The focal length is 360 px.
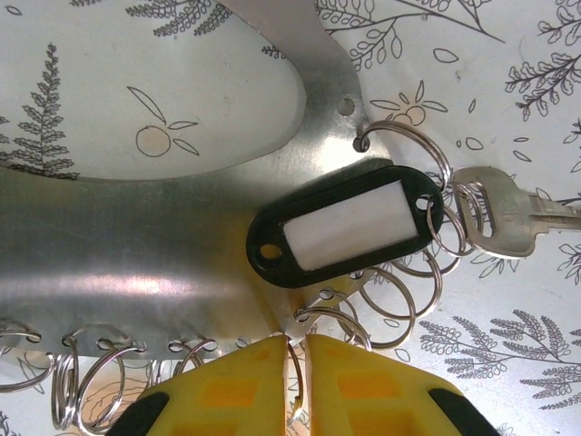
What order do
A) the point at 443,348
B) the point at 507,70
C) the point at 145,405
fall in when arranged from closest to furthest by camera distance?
the point at 145,405, the point at 507,70, the point at 443,348

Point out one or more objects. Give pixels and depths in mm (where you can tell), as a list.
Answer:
- keyring (121, 351)
- split ring (327, 312)
- dark-tagged key (495, 218): 88 mm

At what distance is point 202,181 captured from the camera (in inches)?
3.58

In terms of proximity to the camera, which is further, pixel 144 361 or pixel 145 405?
pixel 144 361

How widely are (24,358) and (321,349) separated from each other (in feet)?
0.29

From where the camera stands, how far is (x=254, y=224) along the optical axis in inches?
3.48

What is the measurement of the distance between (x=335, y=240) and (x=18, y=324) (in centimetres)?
9.2

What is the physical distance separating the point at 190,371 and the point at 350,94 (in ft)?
0.24

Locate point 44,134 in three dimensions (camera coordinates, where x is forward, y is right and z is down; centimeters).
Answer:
(8.7, -6.2, -2.1)

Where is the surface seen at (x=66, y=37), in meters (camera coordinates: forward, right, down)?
(0.082, -0.053, -0.042)

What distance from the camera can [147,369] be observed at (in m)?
0.10

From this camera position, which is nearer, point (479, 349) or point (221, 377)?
point (221, 377)

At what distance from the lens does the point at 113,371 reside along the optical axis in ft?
0.34

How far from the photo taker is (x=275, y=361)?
0.07 meters

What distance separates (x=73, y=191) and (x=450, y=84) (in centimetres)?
10.0

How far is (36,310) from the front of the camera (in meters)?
0.10

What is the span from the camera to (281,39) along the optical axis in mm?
84

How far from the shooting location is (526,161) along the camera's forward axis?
0.10 meters
